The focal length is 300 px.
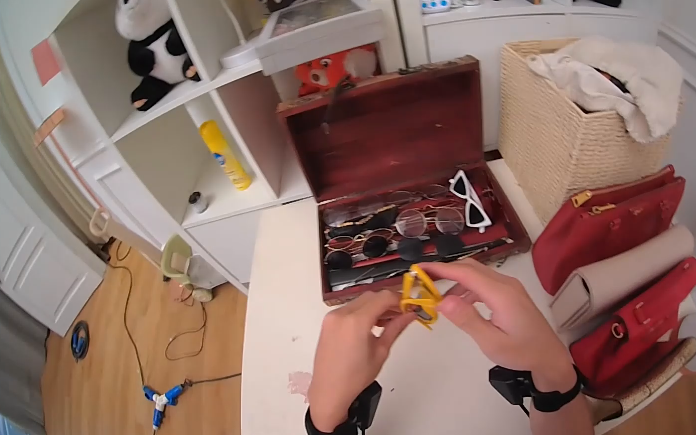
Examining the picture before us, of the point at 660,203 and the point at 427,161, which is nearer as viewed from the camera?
the point at 660,203

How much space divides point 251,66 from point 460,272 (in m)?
0.482

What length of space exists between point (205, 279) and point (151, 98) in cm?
108.6

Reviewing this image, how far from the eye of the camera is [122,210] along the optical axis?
118.3cm

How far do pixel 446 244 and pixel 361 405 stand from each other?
32.3 centimetres

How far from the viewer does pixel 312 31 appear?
1.254 ft

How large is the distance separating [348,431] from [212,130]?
2.294ft

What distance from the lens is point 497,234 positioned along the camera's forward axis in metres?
0.506

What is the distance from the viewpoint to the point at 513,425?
0.320 meters

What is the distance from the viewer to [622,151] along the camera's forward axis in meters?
0.330

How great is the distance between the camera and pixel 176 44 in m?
0.472

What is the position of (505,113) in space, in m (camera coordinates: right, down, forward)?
(0.335, -0.219, 0.558)

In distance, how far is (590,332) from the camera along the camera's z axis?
30.7 cm

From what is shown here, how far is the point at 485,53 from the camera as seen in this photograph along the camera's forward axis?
65.3cm

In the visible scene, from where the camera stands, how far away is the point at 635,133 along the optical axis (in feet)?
0.909

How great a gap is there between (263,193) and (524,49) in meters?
0.692

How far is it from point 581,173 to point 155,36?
2.823ft

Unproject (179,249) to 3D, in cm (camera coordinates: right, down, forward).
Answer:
(-87.8, 18.2, 140.5)

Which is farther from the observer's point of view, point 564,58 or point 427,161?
point 427,161

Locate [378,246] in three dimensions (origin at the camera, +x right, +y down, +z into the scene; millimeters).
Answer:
(54, 54, 549)
